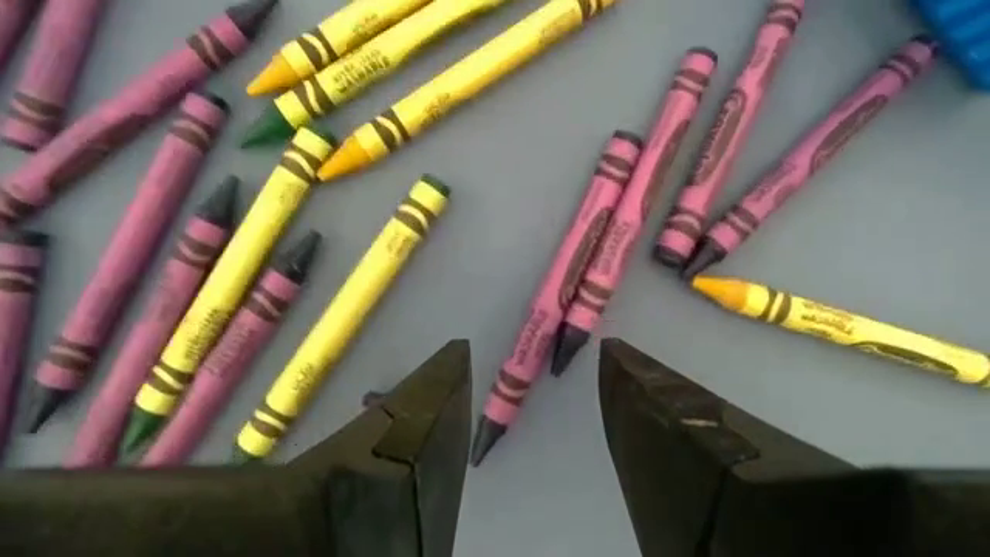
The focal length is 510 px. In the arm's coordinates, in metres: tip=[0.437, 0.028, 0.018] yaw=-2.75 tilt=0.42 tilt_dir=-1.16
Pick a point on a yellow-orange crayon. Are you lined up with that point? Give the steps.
Yellow-orange crayon: pixel (511, 41)
Spot straight below the gripper: (535, 355)
Error right in the image ≈ -0.006 m
Error up in the image ≈ 0.079 m
Image right, in the arm's axes = (cos(yaw), sin(yaw)) = (cos(-2.75), sin(-2.75)) = (-0.924, -0.382)
Image up, in the arm's axes = (-sin(yaw), cos(yaw)) = (0.382, -0.924)
Move = error right * image right + error up * image up = -0.006 * (-0.924, -0.382) + 0.079 * (0.382, -0.924) = (0.036, -0.071) m
New position = tip + move = (0.437, 0.028) + (0.036, -0.071) = (0.473, -0.043) m
Distance to move = sqrt(0.036^2 + (-0.071)^2) = 0.080 m
Lined up (within 0.02 m)? 0.080 >= 0.02, so no
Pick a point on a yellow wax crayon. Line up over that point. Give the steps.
Yellow wax crayon: pixel (407, 226)
Spot straight below the gripper: (535, 355)
Error right in the image ≈ -0.031 m
Error up in the image ≈ 0.031 m
Image right, in the arm's axes = (cos(yaw), sin(yaw)) = (cos(-2.75), sin(-2.75)) = (-0.924, -0.382)
Image up, in the arm's axes = (-sin(yaw), cos(yaw)) = (0.382, -0.924)
Move = error right * image right + error up * image up = -0.031 * (-0.924, -0.382) + 0.031 * (0.382, -0.924) = (0.040, -0.017) m
New position = tip + move = (0.437, 0.028) + (0.040, -0.017) = (0.477, 0.011) m
Distance to move = sqrt(0.040^2 + (-0.017)^2) = 0.043 m
Lined up already (within 0.02 m)? 0.043 >= 0.02, so no
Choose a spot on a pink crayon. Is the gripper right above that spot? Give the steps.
Pink crayon: pixel (902, 68)
Spot straight below the gripper: (535, 355)
Error right in the image ≈ 0.097 m
Error up in the image ≈ 0.075 m
Image right, in the arm's axes = (cos(yaw), sin(yaw)) = (cos(-2.75), sin(-2.75)) = (-0.924, -0.382)
Image up, in the arm's axes = (-sin(yaw), cos(yaw)) = (0.382, -0.924)
Move = error right * image right + error up * image up = 0.097 * (-0.924, -0.382) + 0.075 * (0.382, -0.924) = (-0.061, -0.106) m
New position = tip + move = (0.437, 0.028) + (-0.061, -0.106) = (0.376, -0.078) m
Distance to move = sqrt((-0.061)^2 + (-0.106)^2) = 0.122 m
Lined up (within 0.02 m)? 0.122 >= 0.02, so no
